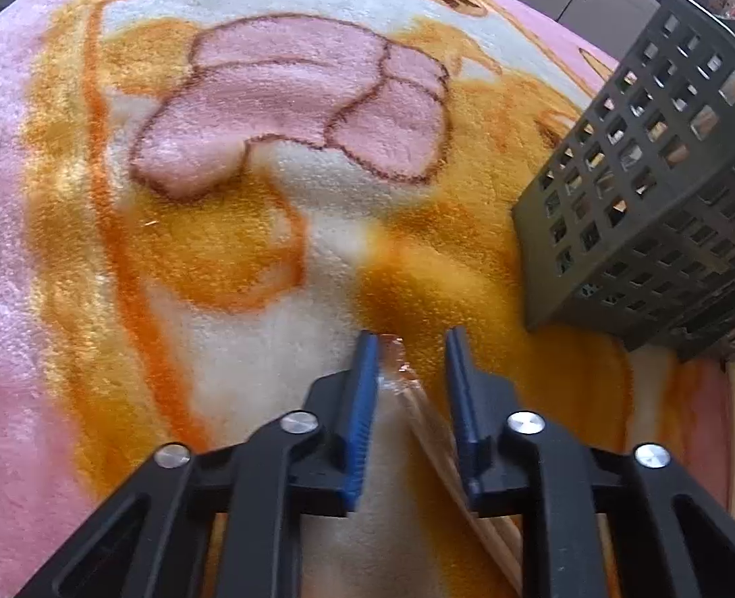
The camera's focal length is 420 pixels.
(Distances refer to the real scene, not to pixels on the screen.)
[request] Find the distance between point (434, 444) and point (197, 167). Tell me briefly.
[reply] Straight line: 11.8 cm.
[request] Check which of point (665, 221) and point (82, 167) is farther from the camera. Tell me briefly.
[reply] Point (82, 167) is farther.
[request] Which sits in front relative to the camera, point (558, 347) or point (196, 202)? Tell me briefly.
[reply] Point (196, 202) sits closer.
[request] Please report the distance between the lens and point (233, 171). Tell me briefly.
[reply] Roughly 13.6 cm from the viewpoint.
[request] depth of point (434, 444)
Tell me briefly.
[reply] I'd say 11.4 cm.
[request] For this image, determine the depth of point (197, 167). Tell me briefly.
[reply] Approximately 13.2 cm.
